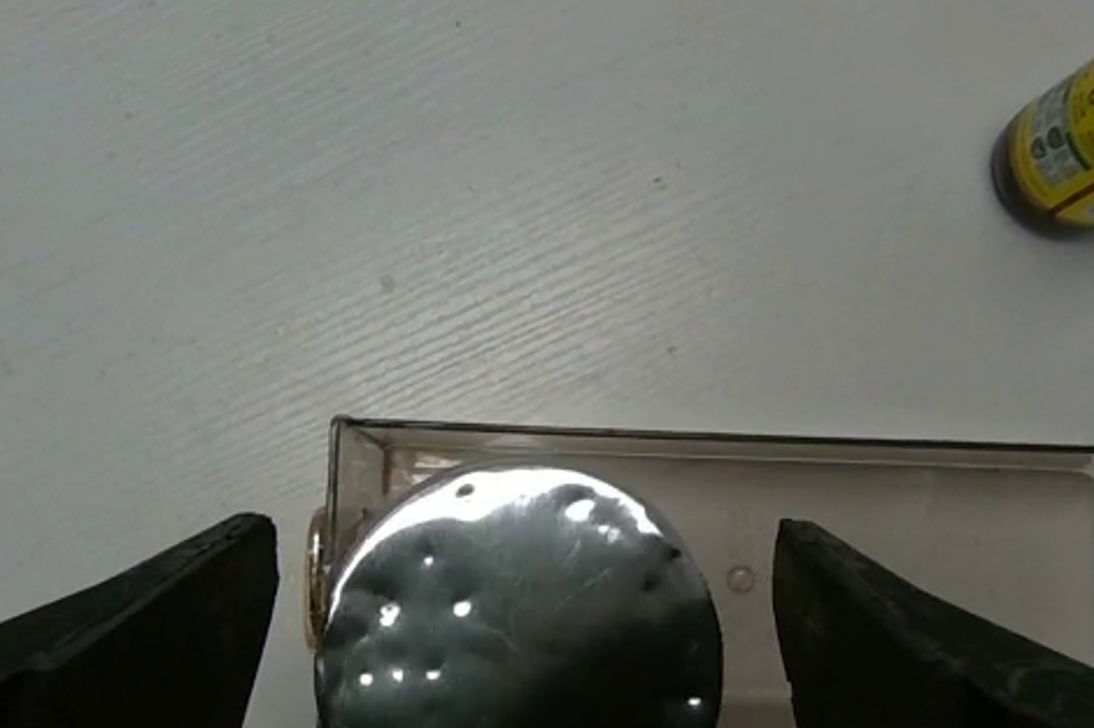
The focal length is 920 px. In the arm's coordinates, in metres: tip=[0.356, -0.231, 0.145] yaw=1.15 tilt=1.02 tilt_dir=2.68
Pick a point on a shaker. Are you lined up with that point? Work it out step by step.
Shaker: at (517, 666)
Where the gripper would land if lowered straight down: (519, 539)
Gap right in the picture ≈ -0.001 m
Gap up in the picture ≈ -0.018 m
Picture right, in the arm's axes = (cos(yaw), sin(yaw)) = (cos(1.15), sin(1.15)) = (0.408, 0.913)
Picture up, in the arm's axes = (-sin(yaw), cos(yaw)) = (-0.913, 0.408)
Move = gap right · picture right + gap up · picture up = -0.001 · (0.408, 0.913) + (-0.018) · (-0.913, 0.408) = (0.016, -0.008) m
Target = tip + move = (0.356, -0.231) + (0.016, -0.008) = (0.372, -0.239) m
Length of the move = √(0.016² + (-0.008)²) = 0.018 m
Lined up (within 0.02 m)? 0.018 < 0.02, so yes
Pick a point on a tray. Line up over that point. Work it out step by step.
Tray: at (920, 452)
Where the gripper would land if lowered straight down: (519, 539)
Gap right in the picture ≈ 0.127 m
Gap up in the picture ≈ 0.029 m
Picture right, in the arm's axes = (cos(yaw), sin(yaw)) = (cos(1.15), sin(1.15)) = (0.408, 0.913)
Picture up, in the arm's axes = (-sin(yaw), cos(yaw)) = (-0.913, 0.408)
Move = gap right · picture right + gap up · picture up = 0.127 · (0.408, 0.913) + 0.029 · (-0.913, 0.408) = (0.025, 0.128) m
Target = tip + move = (0.356, -0.231) + (0.025, 0.128) = (0.381, -0.103) m
Length of the move = √(0.025² + 0.128²) = 0.130 m
Lined up before moving (within 0.02 m)? 0.130 ≥ 0.02, so no
